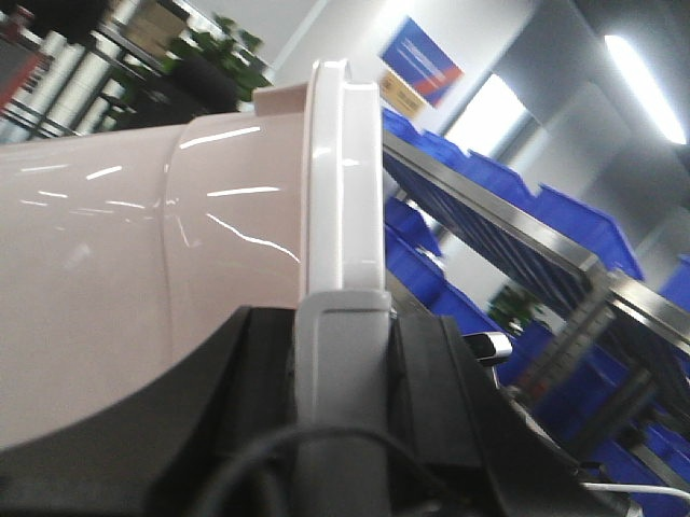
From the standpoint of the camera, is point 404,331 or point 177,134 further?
point 177,134

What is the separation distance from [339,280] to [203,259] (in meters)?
0.07

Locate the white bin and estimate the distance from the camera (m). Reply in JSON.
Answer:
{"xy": [109, 270], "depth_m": 0.164}

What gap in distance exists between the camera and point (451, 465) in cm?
7.3

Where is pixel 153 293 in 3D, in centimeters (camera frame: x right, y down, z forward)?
(-5.4, 1.8, 16.2)

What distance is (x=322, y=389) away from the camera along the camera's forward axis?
0.09 m

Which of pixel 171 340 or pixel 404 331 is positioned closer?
pixel 404 331

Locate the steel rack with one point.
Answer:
(507, 242)

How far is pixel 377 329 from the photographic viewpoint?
96 mm

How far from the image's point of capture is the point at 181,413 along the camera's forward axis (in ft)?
0.23

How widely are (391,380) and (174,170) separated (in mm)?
111

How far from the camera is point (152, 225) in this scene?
0.547ft

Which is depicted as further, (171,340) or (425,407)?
(171,340)

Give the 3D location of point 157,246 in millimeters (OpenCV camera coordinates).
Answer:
(-53, 4, 165)

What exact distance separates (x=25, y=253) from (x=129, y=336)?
0.04 meters

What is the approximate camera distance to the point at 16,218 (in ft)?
0.56

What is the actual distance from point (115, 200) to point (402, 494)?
0.13 m

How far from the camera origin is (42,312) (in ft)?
0.54

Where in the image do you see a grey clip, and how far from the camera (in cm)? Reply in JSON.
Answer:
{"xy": [340, 367], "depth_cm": 9.3}

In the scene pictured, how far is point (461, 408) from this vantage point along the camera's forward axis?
8.2cm
